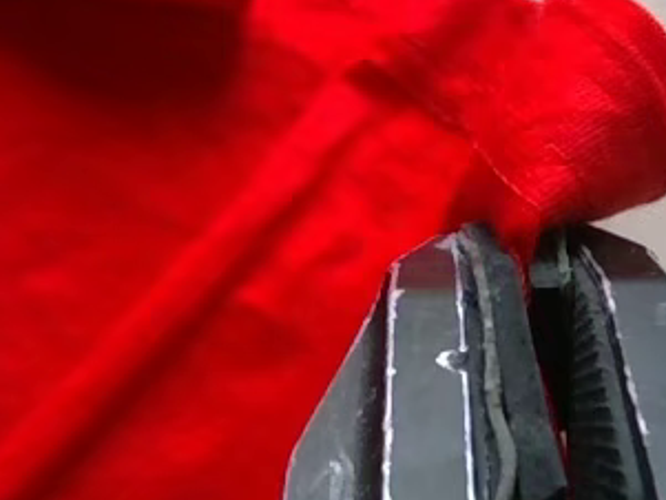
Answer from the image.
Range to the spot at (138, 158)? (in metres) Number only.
0.130
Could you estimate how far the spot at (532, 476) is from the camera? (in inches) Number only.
2.5
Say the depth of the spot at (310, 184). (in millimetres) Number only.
128
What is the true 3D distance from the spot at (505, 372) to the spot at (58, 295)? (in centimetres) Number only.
7.4
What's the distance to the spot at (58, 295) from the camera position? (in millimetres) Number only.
124
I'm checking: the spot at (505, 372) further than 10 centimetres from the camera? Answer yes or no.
No.
